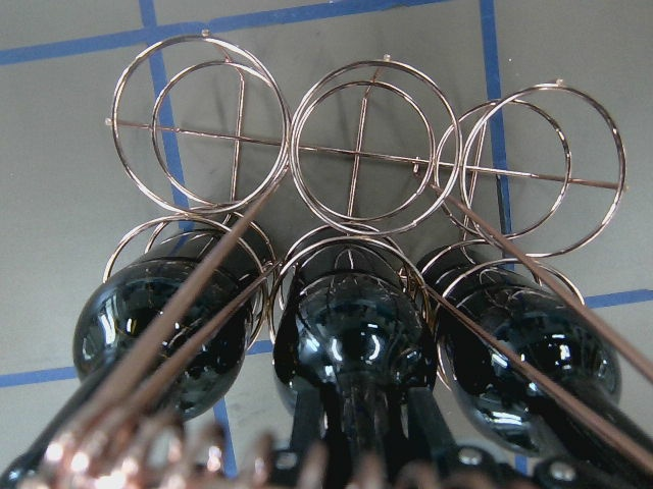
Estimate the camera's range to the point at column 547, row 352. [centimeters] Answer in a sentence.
The picture puts the point at column 547, row 352 at a depth of 18.9 cm.
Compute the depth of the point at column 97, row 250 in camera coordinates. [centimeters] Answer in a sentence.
In this image, the depth of the point at column 97, row 250 is roughly 35.7 cm.
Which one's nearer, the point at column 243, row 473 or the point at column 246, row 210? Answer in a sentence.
Comparing the point at column 243, row 473 with the point at column 246, row 210, the nearer to the camera is the point at column 243, row 473.
